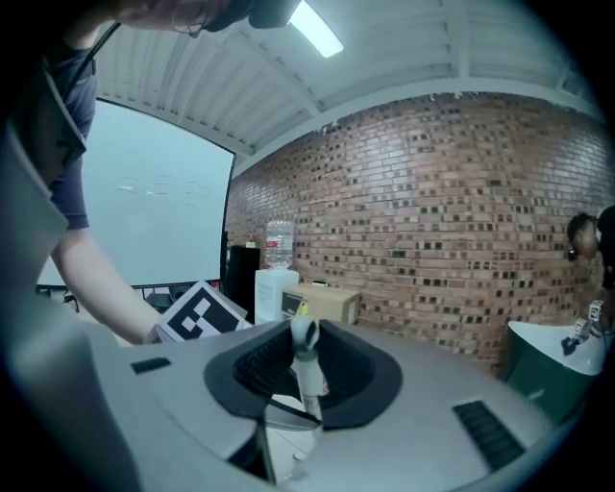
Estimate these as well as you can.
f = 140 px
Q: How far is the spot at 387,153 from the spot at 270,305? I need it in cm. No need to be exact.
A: distance from the spot at 387,153 to the spot at 270,305 is roughly 161 cm
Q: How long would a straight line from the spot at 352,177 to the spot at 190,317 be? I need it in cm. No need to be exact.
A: Measured in 3D, the distance from the spot at 352,177 to the spot at 190,317 is 136 cm.
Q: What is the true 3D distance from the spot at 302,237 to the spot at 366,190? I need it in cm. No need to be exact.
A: The spot at 366,190 lies at a distance from the spot at 302,237 of about 76 cm.
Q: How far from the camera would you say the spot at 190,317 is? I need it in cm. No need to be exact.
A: The distance between the camera and the spot at 190,317 comes out to 9 cm.
